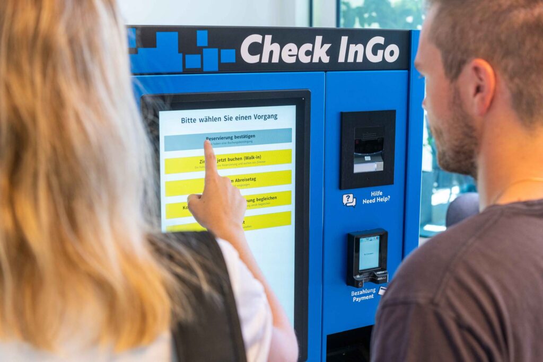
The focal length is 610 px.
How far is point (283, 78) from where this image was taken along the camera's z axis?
5.51 feet

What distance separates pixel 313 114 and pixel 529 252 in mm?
920

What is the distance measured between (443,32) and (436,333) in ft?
1.98

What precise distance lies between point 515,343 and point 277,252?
934 millimetres

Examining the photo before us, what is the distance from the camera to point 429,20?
1238 mm

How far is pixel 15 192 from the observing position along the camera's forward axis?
29.8 inches

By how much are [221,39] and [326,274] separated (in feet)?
2.50

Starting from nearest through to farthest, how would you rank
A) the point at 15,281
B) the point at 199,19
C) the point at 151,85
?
the point at 15,281 < the point at 151,85 < the point at 199,19

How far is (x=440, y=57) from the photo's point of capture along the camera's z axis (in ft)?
3.91

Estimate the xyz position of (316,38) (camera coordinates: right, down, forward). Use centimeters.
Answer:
(13, -40, 172)

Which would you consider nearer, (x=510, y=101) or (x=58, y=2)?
(x=58, y=2)

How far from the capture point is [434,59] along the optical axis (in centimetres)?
121

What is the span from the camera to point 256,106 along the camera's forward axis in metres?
1.66

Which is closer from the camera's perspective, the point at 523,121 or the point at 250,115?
the point at 523,121

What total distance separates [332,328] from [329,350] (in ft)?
0.57

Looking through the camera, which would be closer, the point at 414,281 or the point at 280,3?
the point at 414,281

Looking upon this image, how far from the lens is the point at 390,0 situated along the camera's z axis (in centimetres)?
386

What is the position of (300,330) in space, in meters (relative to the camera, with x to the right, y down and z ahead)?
(0.09, 0.45, 1.82)

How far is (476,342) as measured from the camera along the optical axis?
2.89 feet

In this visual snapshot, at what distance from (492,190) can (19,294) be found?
0.80 metres

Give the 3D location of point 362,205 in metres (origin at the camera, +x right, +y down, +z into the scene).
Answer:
(0.28, 0.08, 1.88)

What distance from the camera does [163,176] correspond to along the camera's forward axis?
1.57 m

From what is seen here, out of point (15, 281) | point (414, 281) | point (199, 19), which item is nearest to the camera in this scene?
point (15, 281)
